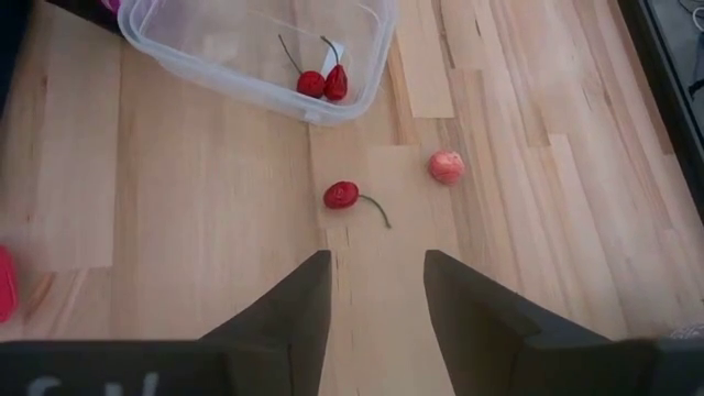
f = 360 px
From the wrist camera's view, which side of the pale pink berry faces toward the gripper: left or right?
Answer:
left
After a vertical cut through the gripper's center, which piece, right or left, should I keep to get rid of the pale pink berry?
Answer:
left
